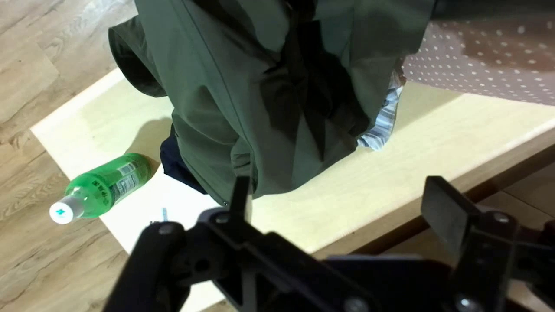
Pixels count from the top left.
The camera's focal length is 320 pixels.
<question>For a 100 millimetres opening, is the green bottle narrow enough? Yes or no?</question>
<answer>yes</answer>
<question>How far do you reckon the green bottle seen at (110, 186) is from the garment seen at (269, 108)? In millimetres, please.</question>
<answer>308</answer>
